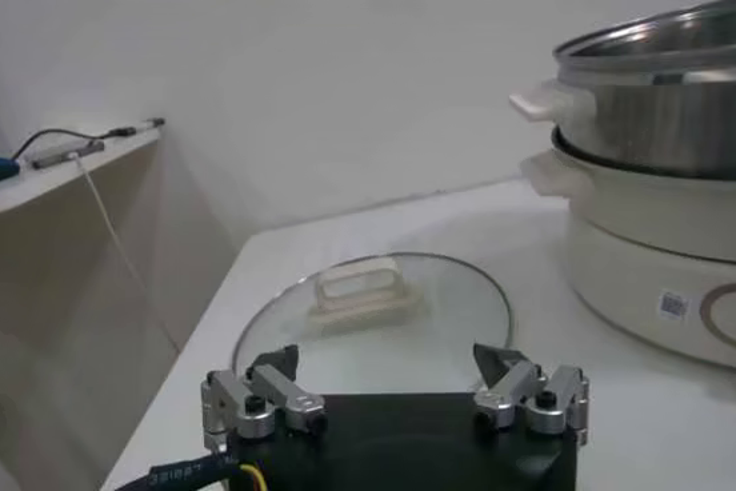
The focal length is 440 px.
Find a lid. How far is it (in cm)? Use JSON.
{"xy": [384, 319], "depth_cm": 45.7}
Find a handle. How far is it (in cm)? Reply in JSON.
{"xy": [556, 103], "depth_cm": 31.0}
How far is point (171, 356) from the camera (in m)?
0.910
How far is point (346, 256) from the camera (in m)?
0.609
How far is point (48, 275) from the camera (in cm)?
83.5
